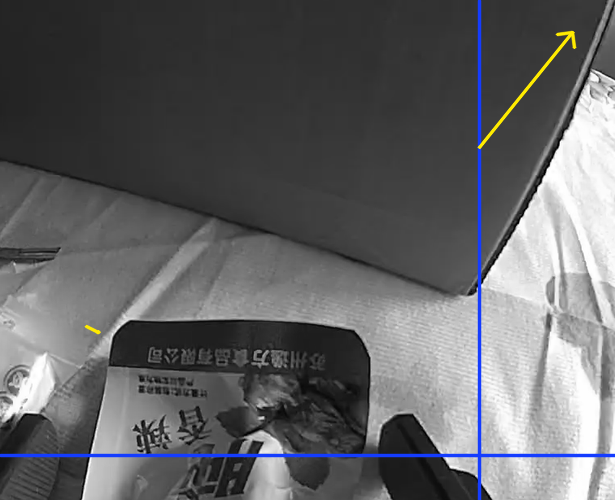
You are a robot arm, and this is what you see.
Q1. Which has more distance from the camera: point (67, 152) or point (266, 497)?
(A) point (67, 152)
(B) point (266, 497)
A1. A

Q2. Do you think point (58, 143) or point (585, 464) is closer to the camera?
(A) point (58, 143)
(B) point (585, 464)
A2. B

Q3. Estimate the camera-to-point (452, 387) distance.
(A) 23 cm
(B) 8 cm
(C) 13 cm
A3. C

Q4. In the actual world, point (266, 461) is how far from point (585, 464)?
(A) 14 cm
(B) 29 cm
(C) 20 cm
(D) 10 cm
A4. D

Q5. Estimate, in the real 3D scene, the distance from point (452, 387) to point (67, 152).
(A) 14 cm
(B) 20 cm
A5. A

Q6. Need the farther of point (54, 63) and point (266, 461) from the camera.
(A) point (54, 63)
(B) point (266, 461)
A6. A

